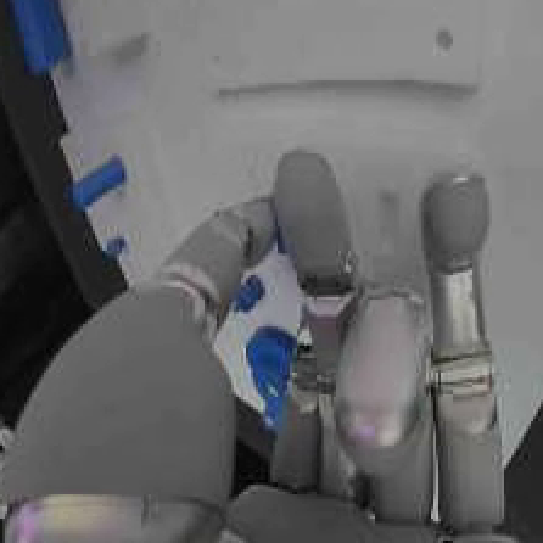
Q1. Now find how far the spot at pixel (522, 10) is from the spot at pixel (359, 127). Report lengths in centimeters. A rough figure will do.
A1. About 6 cm

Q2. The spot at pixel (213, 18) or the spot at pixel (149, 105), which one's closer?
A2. The spot at pixel (213, 18)

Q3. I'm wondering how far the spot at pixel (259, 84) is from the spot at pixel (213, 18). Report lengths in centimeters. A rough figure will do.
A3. About 3 cm

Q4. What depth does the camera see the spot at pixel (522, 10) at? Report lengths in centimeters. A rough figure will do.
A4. About 7 cm

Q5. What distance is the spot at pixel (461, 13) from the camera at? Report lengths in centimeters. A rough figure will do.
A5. About 7 cm

